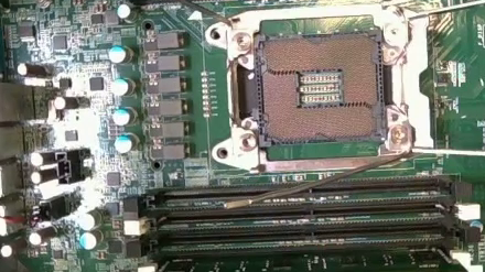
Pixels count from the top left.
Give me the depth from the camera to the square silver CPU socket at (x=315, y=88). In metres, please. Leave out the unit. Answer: 0.204
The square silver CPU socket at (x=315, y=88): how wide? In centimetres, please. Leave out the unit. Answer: 8.6
